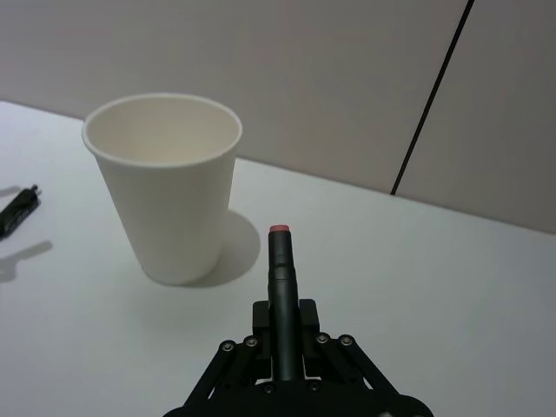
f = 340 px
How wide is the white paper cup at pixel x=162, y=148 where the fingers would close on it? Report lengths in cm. 7.8 centimeters, roughly.
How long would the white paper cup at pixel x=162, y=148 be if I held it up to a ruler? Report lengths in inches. That's around 4.8 inches.
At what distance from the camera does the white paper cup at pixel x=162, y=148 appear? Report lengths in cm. It's 24.0 centimeters away.
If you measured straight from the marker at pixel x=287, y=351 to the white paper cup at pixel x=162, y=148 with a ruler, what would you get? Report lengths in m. Roughly 0.165 meters in a straight line.
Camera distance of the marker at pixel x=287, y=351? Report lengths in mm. The camera is 140 millimeters from the marker at pixel x=287, y=351.
